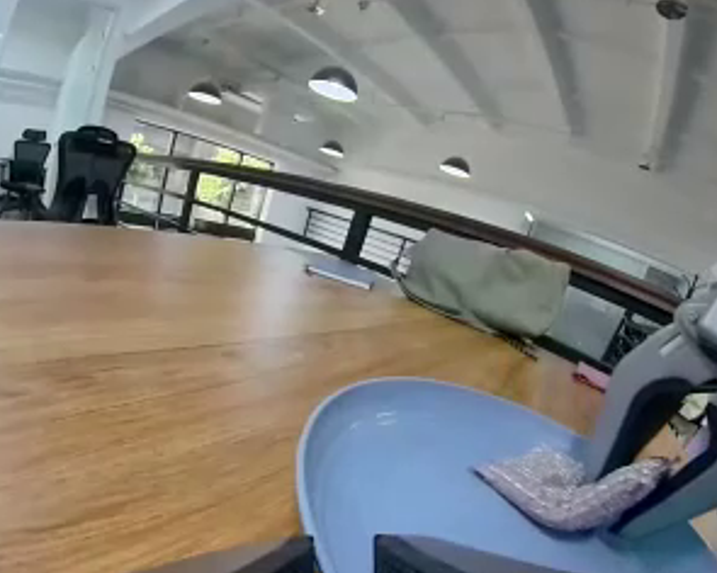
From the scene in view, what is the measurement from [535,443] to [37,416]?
1.046 ft

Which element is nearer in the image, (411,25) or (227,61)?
(411,25)

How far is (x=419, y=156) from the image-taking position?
5909 mm

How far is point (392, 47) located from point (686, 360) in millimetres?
5364

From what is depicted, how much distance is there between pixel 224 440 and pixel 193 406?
36 mm

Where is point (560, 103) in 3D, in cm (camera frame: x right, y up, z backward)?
(260.8, 249.5, -439.1)

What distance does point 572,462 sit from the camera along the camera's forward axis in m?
0.205

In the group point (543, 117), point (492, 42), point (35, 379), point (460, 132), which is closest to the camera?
point (35, 379)

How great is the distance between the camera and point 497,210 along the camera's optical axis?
556.3cm

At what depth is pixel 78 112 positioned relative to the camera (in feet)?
9.436

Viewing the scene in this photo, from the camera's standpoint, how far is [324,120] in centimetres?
625.4

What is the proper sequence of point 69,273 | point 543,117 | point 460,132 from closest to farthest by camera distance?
1. point 69,273
2. point 543,117
3. point 460,132

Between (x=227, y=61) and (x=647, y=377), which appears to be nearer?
(x=647, y=377)

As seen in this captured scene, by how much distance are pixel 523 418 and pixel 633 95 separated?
5.159 metres

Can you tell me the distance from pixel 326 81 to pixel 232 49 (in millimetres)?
2711

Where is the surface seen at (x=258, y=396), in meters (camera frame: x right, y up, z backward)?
(-0.067, -0.073, -0.232)

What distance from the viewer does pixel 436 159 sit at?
5827 millimetres

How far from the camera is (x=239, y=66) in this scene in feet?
17.768

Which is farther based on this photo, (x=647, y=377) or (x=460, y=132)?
(x=460, y=132)

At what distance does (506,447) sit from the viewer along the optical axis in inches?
9.41

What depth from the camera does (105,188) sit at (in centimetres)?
205.8

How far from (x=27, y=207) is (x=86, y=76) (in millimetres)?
1738

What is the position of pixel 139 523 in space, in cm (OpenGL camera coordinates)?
(-8.5, -8.8, -10.8)
